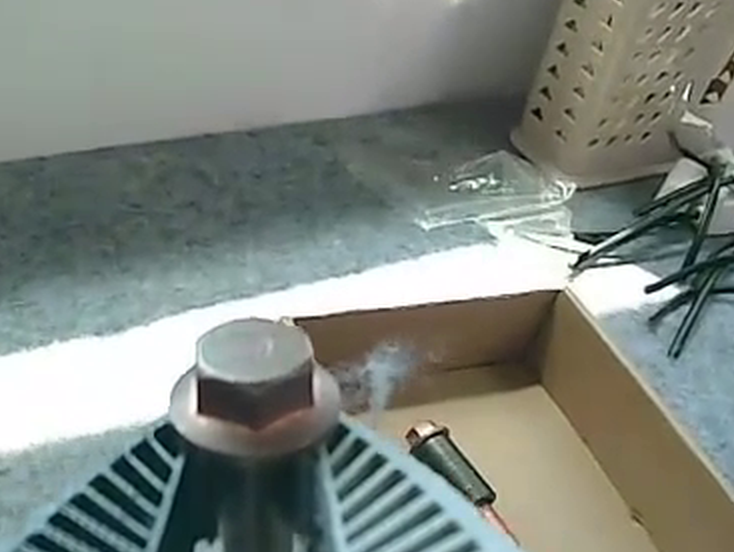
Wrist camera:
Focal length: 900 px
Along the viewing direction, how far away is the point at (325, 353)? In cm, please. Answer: 40.4
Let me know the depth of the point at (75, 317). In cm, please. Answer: 41.8
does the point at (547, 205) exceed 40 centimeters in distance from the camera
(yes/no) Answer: Yes
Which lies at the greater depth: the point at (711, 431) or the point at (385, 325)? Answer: point at (711, 431)
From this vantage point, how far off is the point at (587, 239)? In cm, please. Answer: 56.0
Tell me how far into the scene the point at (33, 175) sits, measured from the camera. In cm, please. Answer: 49.1
